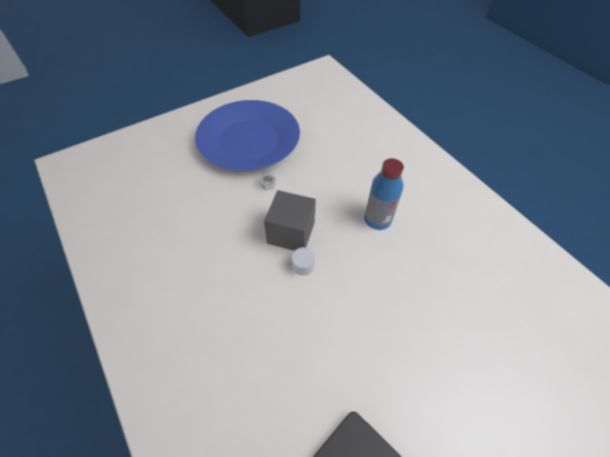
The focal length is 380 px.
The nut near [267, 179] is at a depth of 66.7 cm.
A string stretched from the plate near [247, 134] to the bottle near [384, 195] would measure 32.6 cm.
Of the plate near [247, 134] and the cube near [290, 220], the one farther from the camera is the plate.
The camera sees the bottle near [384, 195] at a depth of 54.3 cm.
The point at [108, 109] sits 188.5 cm from the camera.
